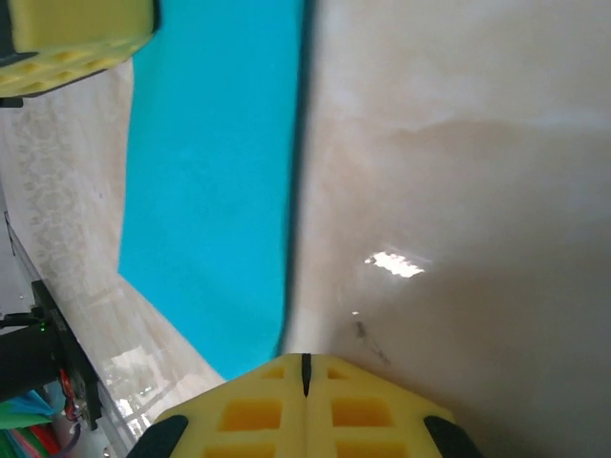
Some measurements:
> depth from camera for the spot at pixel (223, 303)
122 mm
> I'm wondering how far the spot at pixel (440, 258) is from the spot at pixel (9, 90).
142 mm
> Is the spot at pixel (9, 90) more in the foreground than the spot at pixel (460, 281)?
no
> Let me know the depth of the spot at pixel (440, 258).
68 mm
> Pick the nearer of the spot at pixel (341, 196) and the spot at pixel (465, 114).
the spot at pixel (465, 114)
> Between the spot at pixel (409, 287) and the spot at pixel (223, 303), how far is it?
68 mm
